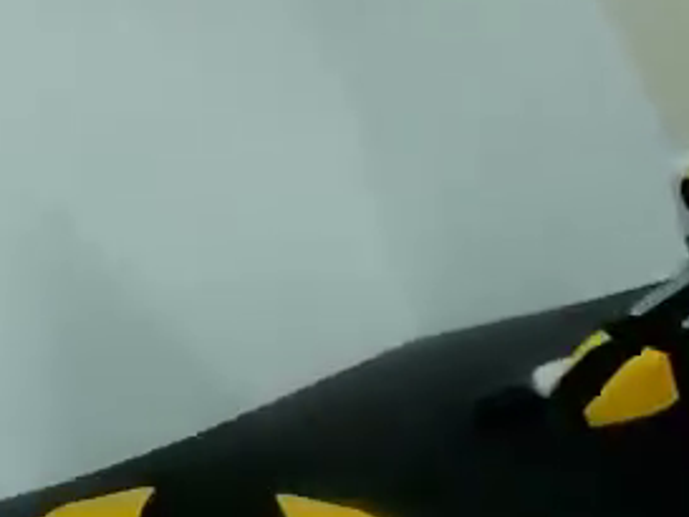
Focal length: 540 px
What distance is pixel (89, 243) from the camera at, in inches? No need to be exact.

23 inches

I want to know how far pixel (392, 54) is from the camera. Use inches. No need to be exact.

33 inches

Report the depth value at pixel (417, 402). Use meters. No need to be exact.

0.48 meters

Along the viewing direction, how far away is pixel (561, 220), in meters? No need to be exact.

0.73 meters

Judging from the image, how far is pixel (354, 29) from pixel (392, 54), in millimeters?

95 millimeters

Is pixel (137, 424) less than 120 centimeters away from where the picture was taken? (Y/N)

Y

